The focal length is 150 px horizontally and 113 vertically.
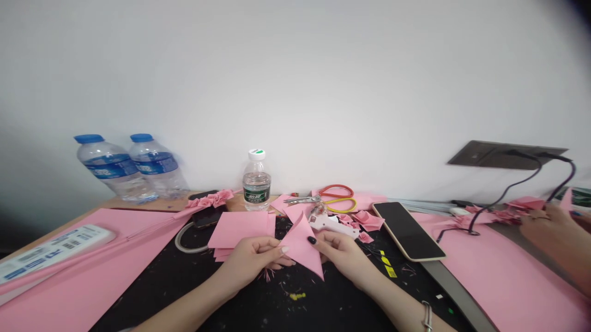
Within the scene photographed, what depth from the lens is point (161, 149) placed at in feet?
1.132

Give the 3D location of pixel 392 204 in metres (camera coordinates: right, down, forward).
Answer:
(0.269, 0.141, 0.402)

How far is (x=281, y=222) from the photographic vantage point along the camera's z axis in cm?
36.1

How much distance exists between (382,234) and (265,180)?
332 millimetres

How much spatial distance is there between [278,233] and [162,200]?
334 mm

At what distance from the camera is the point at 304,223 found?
10.43 inches

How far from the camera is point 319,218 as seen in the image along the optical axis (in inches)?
13.64

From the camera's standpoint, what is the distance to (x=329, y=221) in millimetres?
338

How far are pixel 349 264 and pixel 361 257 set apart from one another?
0.082 ft

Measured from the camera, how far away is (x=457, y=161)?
37.7 cm

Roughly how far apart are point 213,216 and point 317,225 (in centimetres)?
26.6

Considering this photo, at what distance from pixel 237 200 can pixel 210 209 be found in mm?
77

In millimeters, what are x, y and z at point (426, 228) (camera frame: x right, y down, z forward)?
(332, 210, 368)

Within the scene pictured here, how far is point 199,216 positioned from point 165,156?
20.6cm

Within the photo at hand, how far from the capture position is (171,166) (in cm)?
34.0

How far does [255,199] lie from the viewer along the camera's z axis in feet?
1.106

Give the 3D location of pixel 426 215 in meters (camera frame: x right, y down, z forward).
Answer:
(0.374, 0.187, 0.415)

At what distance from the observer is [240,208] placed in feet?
1.317
